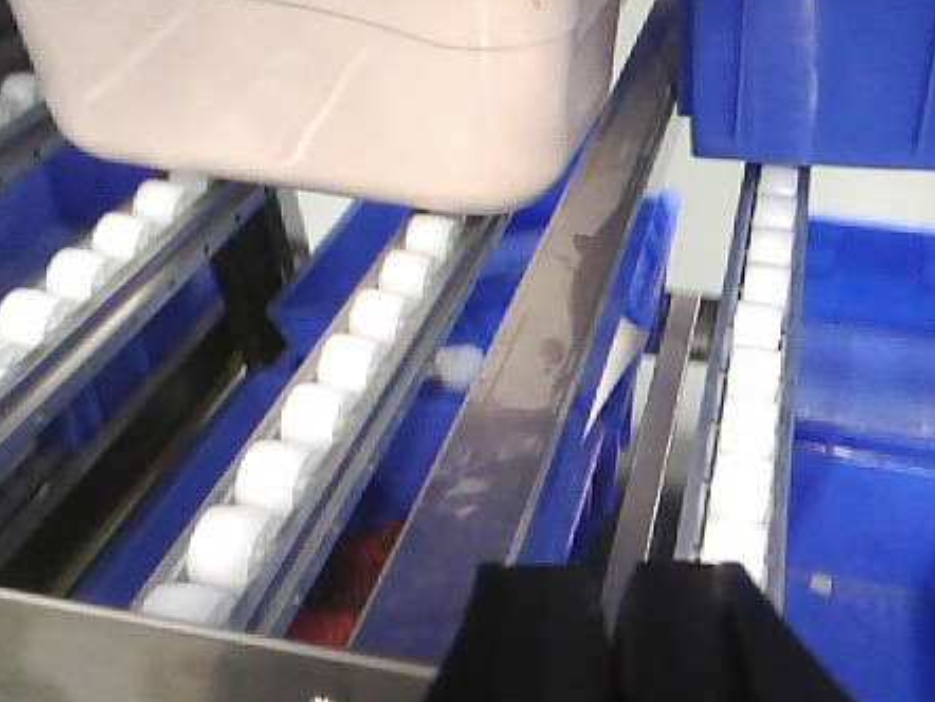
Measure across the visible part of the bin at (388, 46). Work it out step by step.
Actual size ≈ 28.7 cm
Edges: (28, 46), (614, 46)
Size in pixels = 614 - 28 = 586 px
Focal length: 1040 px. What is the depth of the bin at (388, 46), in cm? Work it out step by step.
Depth = focal length × actual size / size in pixels = 1040 × 28.7 / 586 = 50.9 cm
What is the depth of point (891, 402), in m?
1.309
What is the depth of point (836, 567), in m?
1.133
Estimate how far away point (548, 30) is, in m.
0.465
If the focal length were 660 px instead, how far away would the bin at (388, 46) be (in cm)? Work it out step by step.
Depth = focal length × actual size / size in pixels = 660 × 28.7 / 586 = 32.3 cm
